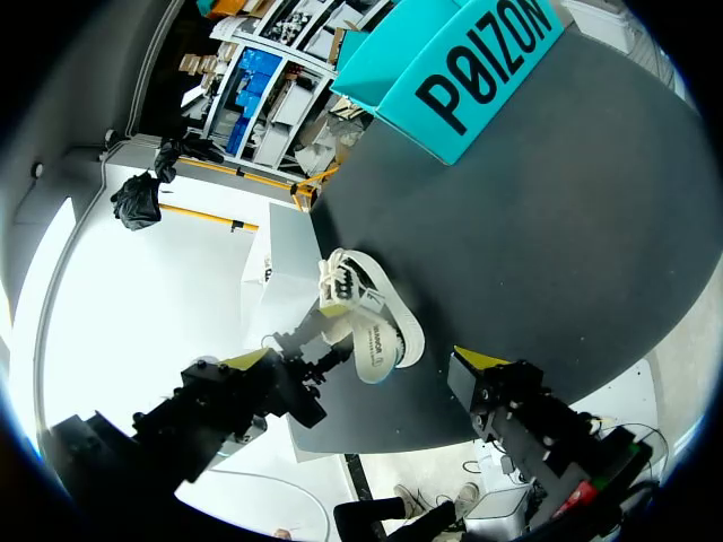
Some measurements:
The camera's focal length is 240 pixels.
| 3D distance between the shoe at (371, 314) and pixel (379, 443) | 0.25 m |
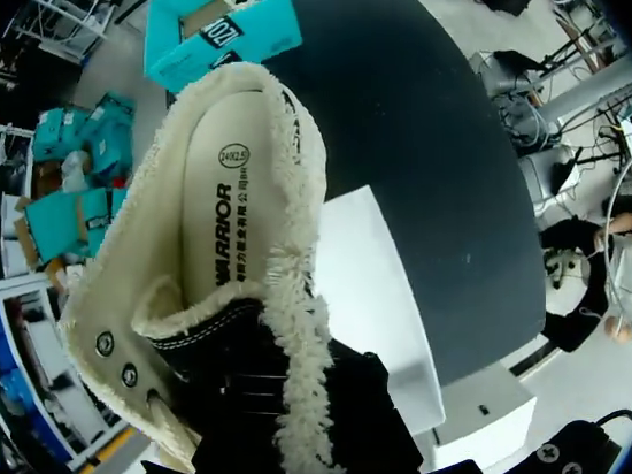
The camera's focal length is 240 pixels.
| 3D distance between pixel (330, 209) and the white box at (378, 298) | 0.17 m |
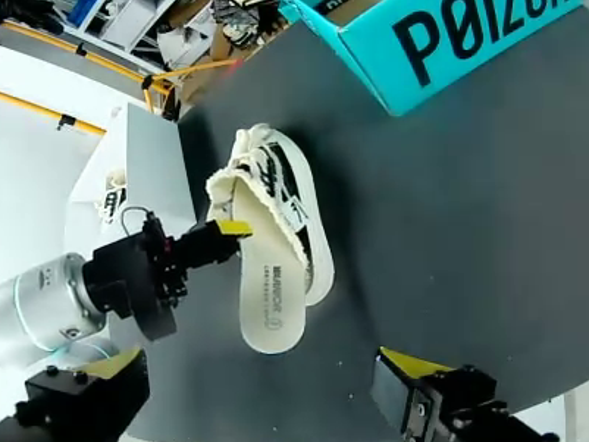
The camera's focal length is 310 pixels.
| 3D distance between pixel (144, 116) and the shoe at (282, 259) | 0.47 m |
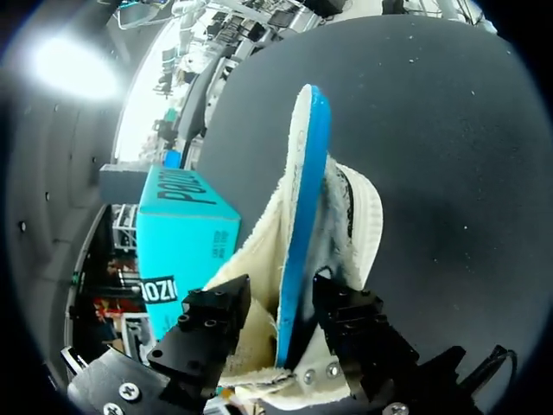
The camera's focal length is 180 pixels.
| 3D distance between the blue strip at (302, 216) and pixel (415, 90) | 0.14 m |
